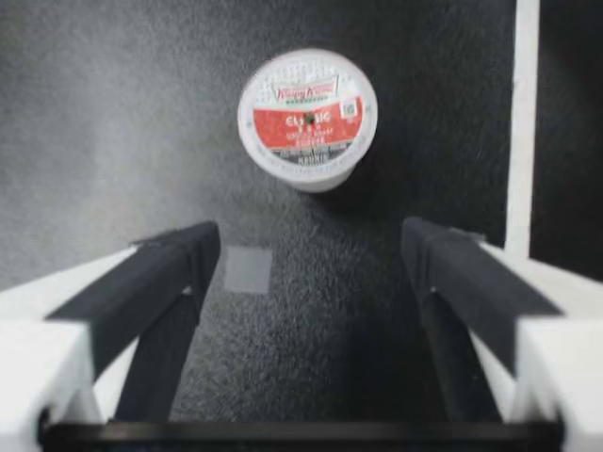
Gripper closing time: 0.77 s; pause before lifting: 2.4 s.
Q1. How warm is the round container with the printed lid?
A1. Can't tell from the photo

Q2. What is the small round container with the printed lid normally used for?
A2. Brewing a single serving of coffee

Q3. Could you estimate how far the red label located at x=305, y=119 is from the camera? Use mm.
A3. 236 mm

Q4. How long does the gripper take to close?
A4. 0.77 s

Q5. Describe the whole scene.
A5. A single coffee pod with a red and white Krispy Kreme lid sits on a dark, speckled surface. A white strip runs along the right side, and there is a small grey square on the surface below the pod. Two dark gripper fingers with white parts reach in from the lower left and right, with nothing held between them.

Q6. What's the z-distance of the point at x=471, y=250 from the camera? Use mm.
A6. 97 mm

